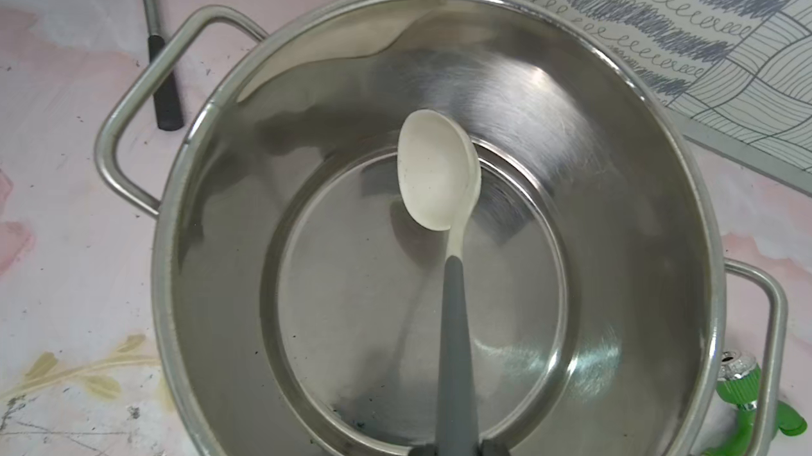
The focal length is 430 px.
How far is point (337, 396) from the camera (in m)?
0.324
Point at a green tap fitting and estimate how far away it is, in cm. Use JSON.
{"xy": [739, 367], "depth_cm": 34.7}
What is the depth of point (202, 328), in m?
0.196
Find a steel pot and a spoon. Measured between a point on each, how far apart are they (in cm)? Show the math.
Steel pot: at (294, 263), depth ≈ 34.4 cm
Spoon: at (440, 167), depth ≈ 29.3 cm
Difference in the image plane ≈ 13.5 cm
Depth difference = 34.4 - 29.3 = 5.1 cm
Straight-line distance = √(difference in the image plane² + depth difference²) = √(13.5² + 5.1²) = 14.4 cm
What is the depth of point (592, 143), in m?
0.288
